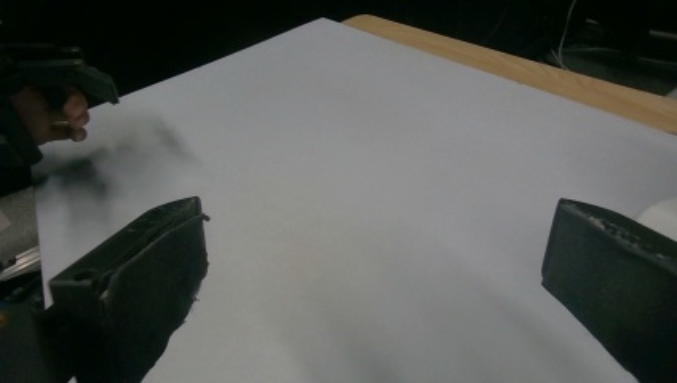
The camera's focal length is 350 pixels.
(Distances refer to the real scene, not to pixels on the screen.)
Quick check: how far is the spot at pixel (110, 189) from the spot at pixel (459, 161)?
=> About 0.352 m apart.
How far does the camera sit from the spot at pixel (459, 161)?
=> Roughly 0.322 m.
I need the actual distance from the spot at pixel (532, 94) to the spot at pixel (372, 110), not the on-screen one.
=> That's roughly 0.176 m.
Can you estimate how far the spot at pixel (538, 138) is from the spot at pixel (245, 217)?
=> Looks like 0.284 m.
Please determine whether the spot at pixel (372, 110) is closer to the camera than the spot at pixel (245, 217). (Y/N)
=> N
